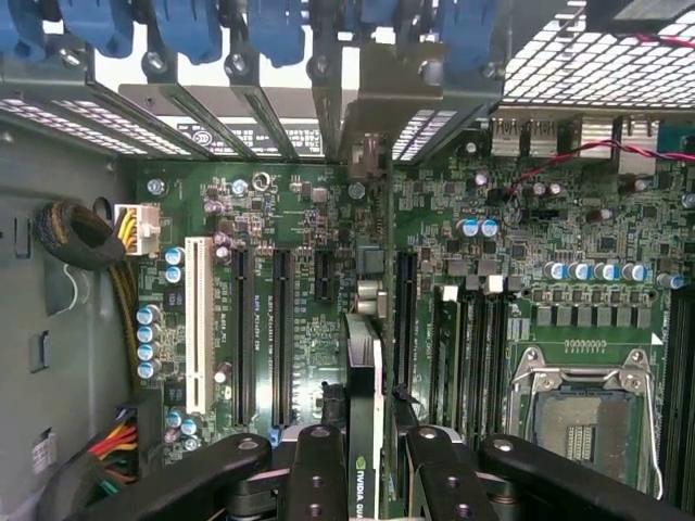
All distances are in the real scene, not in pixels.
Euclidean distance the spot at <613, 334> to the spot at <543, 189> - 3 in
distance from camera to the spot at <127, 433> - 8 in
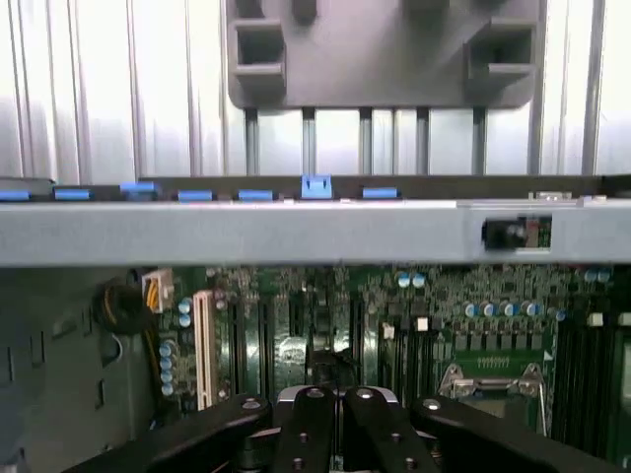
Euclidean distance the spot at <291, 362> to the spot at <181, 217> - 7 in
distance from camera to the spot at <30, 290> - 6 in
